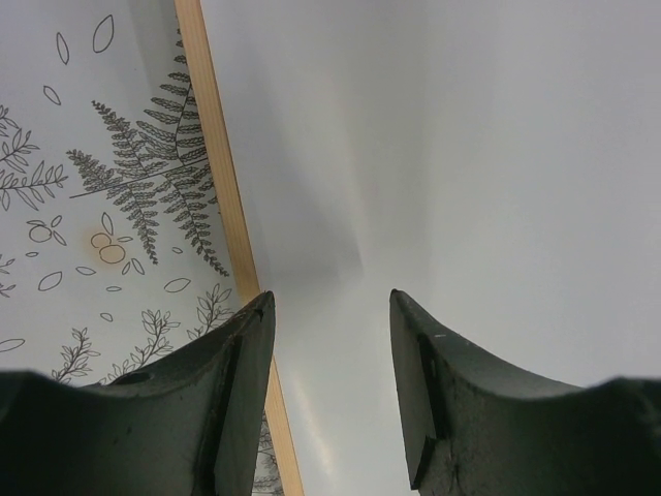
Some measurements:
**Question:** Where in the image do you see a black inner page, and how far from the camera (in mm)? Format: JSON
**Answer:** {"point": null, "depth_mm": null}

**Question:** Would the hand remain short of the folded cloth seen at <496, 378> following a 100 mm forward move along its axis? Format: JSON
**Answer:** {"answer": null}

